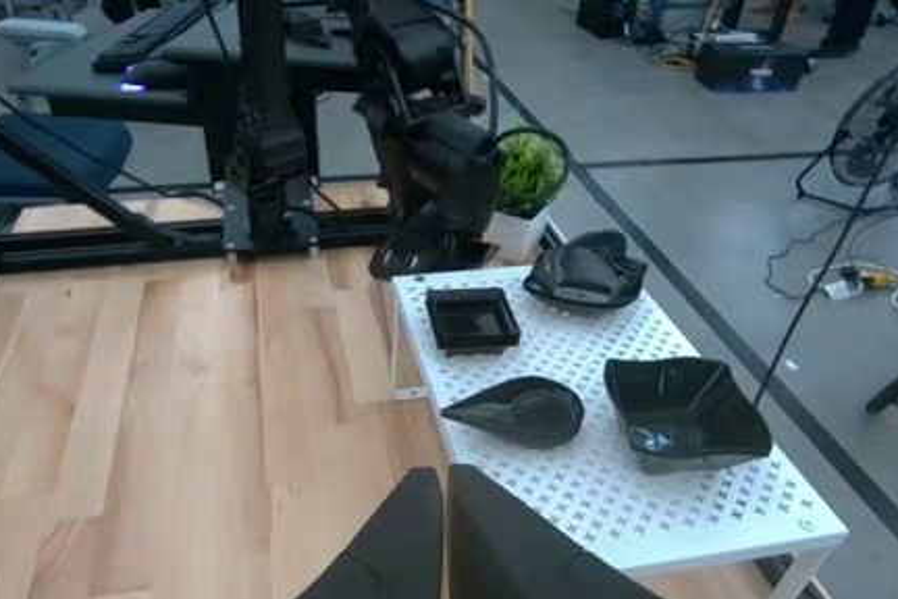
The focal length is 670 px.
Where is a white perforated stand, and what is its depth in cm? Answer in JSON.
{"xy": [689, 521], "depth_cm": 40.5}
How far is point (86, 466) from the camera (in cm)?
60.9
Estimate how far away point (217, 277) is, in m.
0.84
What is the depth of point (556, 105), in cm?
381.6
